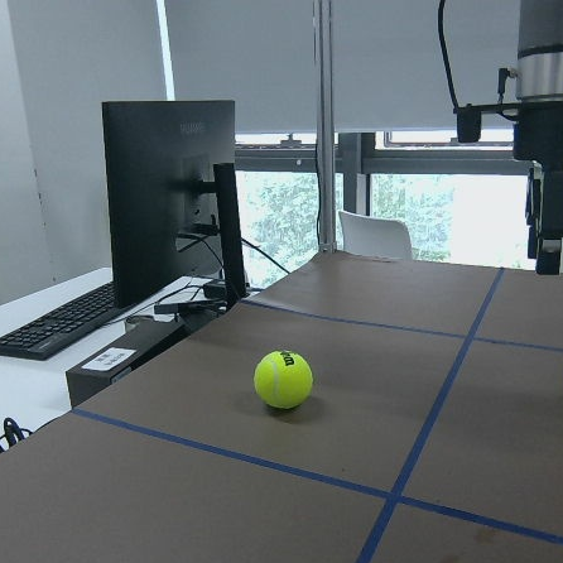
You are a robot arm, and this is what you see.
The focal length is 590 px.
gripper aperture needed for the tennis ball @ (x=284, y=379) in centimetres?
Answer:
7 cm.
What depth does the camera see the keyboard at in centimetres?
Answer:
115 cm.
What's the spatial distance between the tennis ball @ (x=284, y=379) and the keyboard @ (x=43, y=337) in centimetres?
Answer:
68 cm.
